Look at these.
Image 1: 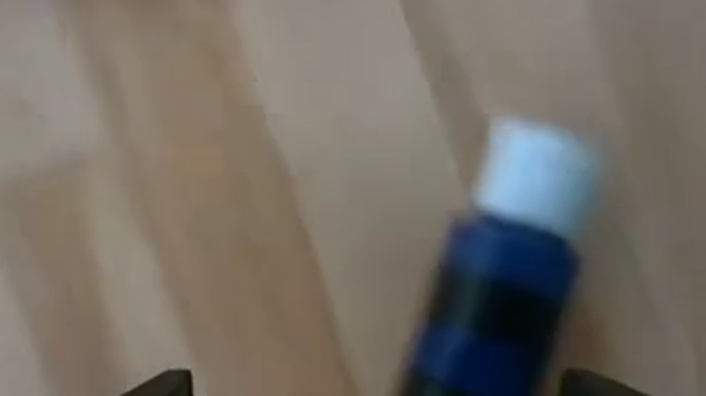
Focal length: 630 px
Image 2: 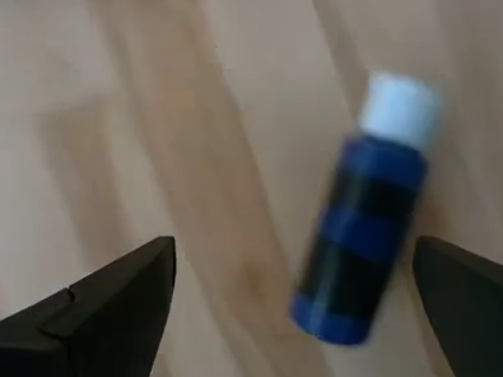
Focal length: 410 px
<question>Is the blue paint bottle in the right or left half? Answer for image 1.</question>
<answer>right</answer>
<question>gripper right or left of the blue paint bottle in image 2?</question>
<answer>left</answer>
